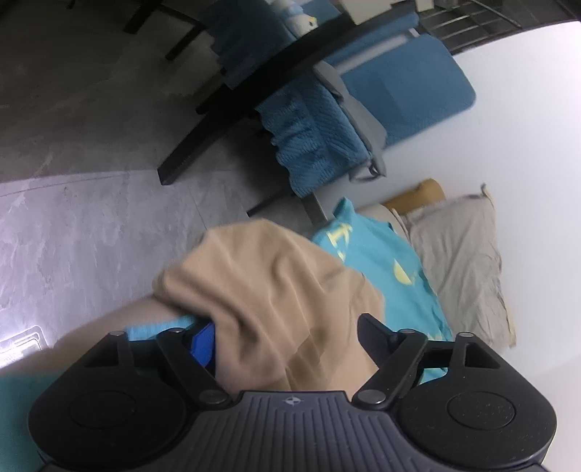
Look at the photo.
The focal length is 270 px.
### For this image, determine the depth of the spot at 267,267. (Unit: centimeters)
~19.2 cm

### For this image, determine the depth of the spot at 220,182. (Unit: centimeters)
~83.0 cm

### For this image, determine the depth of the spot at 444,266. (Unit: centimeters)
~76.4 cm

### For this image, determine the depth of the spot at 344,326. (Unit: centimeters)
~20.3 cm

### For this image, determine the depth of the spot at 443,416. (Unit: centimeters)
~4.7 cm

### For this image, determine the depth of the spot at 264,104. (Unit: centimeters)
~70.8 cm

